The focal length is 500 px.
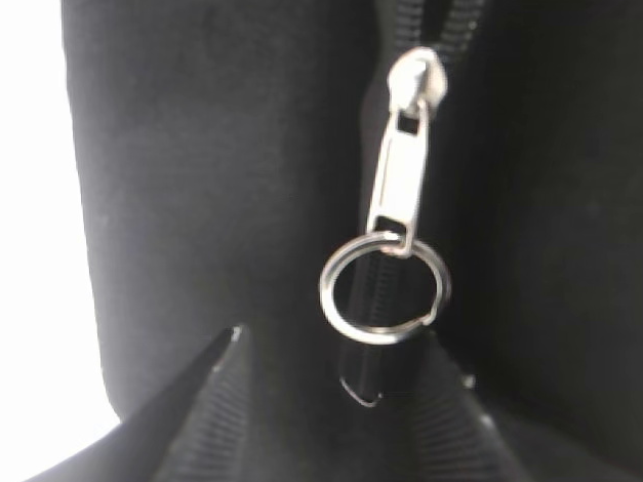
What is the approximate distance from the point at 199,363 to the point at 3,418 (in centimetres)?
11.9

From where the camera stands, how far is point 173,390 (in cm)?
8.8

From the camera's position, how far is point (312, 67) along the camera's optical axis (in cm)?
11.0

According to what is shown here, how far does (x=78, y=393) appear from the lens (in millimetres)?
181

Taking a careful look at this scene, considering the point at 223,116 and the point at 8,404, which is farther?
the point at 8,404

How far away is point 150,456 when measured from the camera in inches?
2.71

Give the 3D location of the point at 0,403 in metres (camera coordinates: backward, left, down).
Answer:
(-0.177, 0.110, 0.056)

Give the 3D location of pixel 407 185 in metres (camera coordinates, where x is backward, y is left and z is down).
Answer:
(-0.095, -0.016, -0.011)

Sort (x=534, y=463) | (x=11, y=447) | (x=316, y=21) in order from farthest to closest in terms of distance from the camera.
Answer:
(x=11, y=447)
(x=316, y=21)
(x=534, y=463)

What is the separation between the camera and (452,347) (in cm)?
10.8

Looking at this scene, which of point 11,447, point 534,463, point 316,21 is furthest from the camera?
point 11,447

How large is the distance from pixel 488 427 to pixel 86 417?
5.78 inches

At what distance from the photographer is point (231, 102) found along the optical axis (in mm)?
116

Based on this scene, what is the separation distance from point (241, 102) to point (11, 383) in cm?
14.0

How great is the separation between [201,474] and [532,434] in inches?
1.98

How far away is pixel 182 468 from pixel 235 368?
0.032 m

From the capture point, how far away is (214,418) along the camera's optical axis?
0.087m

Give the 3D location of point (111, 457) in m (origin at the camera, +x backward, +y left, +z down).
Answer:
(-0.069, 0.028, 0.029)

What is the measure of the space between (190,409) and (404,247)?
4.8 cm

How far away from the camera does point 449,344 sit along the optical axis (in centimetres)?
10.9

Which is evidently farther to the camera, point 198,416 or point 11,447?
point 11,447

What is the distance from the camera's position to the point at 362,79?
0.359ft

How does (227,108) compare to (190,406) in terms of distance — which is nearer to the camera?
(190,406)
